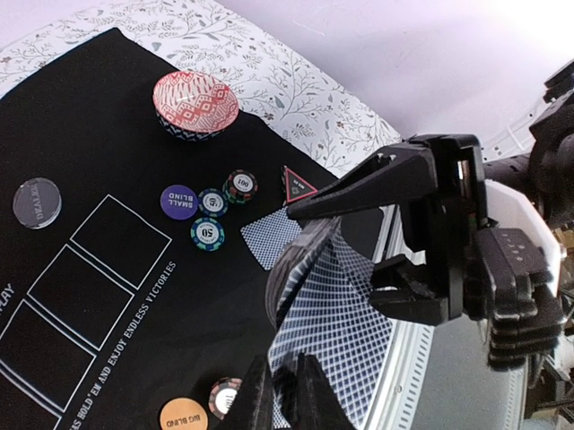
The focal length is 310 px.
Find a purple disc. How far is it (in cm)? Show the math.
Pixel: (180, 203)
Endpoints: (160, 202), (197, 202)
Size in pixels = 197 − 160 = 37 px
Real size ≈ 4.5 cm
Depth = focal length × real size / size in pixels = 310 × 4.5 / 37 = 37.7 cm
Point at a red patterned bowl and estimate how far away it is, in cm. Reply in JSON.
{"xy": [195, 105], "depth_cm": 41.9}
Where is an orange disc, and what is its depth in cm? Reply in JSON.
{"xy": [182, 414], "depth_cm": 24.4}
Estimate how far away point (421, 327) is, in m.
0.441
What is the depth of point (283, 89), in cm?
55.9
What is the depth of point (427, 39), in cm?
56.9
